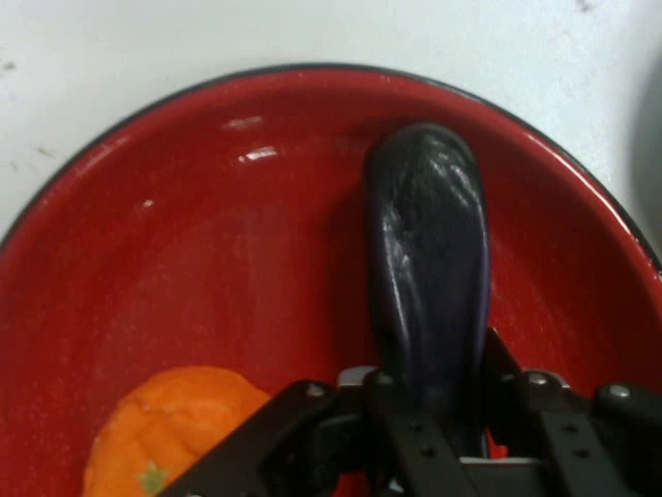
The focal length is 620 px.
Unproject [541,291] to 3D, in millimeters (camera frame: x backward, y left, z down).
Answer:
(-233, -78, 16)

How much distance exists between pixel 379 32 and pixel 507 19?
5.2cm

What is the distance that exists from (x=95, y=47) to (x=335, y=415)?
20.0 cm

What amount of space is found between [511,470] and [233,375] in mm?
126

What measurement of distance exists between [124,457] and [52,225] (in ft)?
0.275

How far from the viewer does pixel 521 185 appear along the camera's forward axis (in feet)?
0.725

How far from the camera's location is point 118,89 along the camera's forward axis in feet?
0.846

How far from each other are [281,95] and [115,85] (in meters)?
0.081

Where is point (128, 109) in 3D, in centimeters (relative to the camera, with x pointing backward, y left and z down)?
(-25.6, 8.3, -5.6)

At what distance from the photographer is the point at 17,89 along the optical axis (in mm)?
259

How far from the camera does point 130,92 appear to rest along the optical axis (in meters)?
0.257

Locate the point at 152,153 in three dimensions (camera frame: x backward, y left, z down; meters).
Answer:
(-0.222, 0.063, -0.033)

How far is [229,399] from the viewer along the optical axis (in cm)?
19.0

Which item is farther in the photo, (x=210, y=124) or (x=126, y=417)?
(x=210, y=124)

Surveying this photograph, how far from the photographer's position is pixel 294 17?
260 millimetres

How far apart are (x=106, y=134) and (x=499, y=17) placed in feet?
0.528

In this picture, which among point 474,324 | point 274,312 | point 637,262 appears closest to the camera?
point 474,324

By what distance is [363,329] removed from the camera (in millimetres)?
236

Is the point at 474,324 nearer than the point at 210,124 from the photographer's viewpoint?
Yes

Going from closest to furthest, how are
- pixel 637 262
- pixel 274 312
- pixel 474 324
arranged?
pixel 474 324 → pixel 637 262 → pixel 274 312

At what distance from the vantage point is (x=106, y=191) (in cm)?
22.2

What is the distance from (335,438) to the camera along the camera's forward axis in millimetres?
133

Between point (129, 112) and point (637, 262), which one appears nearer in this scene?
point (637, 262)
